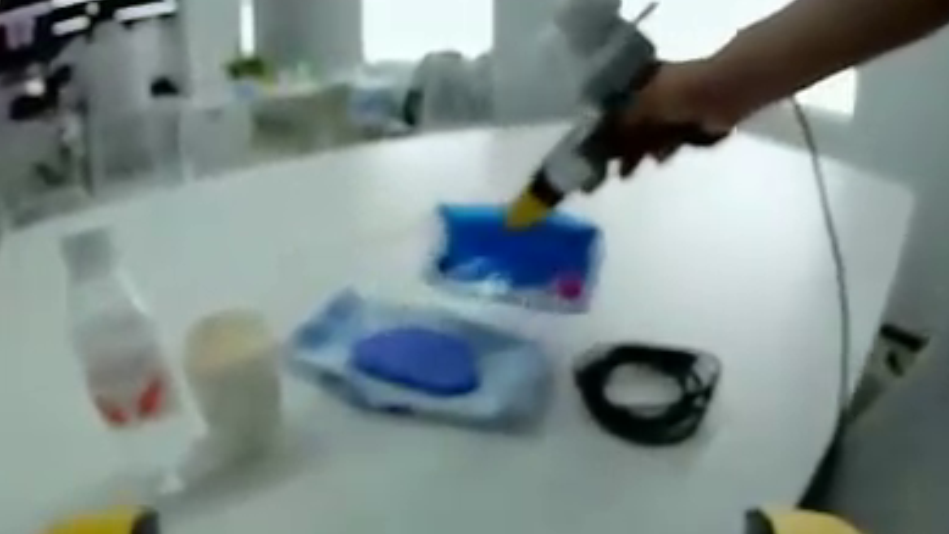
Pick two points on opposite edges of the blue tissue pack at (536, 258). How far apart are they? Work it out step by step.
Actual span ≈ 12.6 cm
Opposite edges: (440, 239), (596, 270)
Apparent span = √((596 - 440)² + (270 - 239)²) = 159 px
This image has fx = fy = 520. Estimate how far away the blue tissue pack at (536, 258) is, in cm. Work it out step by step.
Depth = focal length × actual span / apparent span = 520 × 12.6 / 159 = 41.2 cm
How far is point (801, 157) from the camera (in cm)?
140.8
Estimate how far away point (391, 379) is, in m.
0.39
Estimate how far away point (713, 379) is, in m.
0.36
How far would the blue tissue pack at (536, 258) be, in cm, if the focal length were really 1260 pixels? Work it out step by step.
Depth = focal length × actual span / apparent span = 1260 × 12.6 / 159 = 99.8 cm
